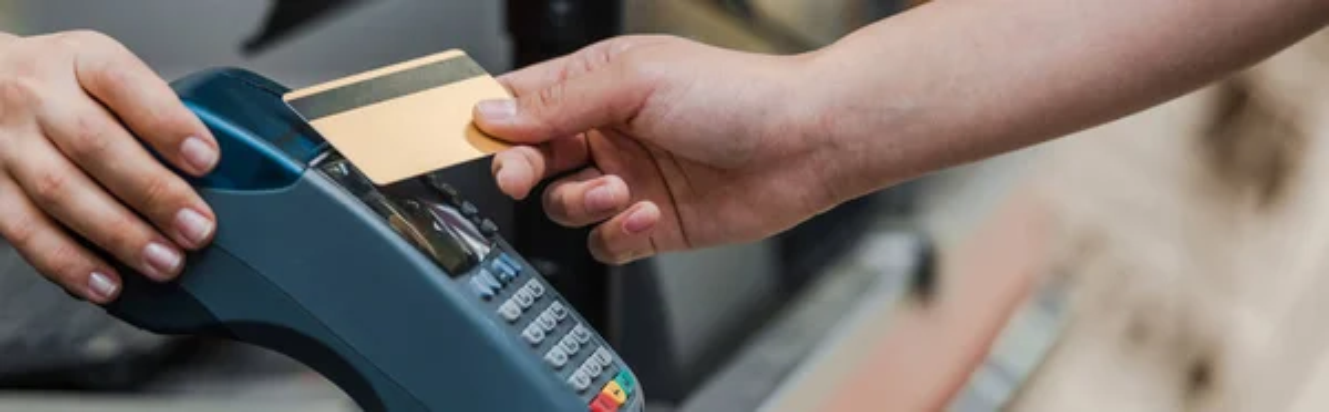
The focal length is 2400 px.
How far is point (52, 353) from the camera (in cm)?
133.1
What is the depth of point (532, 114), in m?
1.058
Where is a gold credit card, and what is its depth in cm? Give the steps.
Location: (404, 116)
Endpoints: (291, 107), (510, 96)
Size in the image = √((510 - 291)² + (107 - 96)²) = 219 px
Physical size ≈ 9.1 cm
Distance = focal length × physical size / size in the image = 2400 × 9.1 / 219 = 99.7 cm
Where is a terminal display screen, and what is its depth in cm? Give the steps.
Location: (415, 220)
Endpoints: (320, 162), (481, 260)
Size in the image = √((481 - 320)² + (260 - 162)²) = 188 px
Physical size ≈ 7.3 cm
Distance = focal length × physical size / size in the image = 2400 × 7.3 / 188 = 93.2 cm
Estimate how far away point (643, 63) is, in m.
1.097
